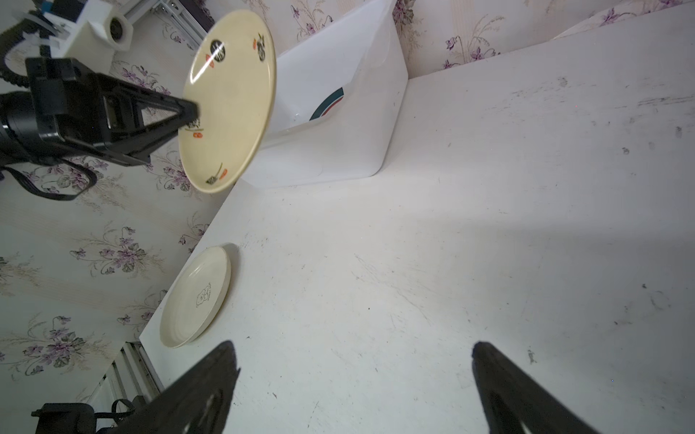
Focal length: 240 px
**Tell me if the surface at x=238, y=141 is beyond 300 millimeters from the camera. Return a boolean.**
False

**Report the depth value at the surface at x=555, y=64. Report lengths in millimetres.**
About 351 millimeters

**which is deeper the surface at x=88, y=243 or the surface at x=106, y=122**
The surface at x=88, y=243

